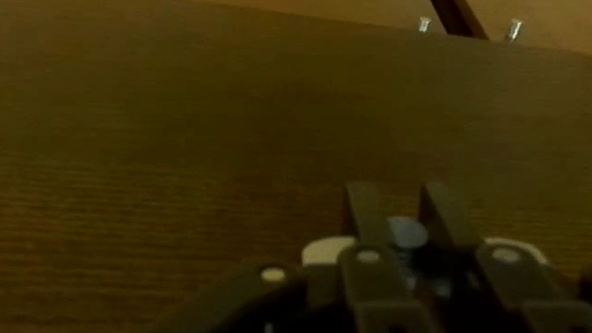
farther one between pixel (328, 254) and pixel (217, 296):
pixel (328, 254)
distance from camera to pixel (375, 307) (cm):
10.6
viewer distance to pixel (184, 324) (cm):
10.8
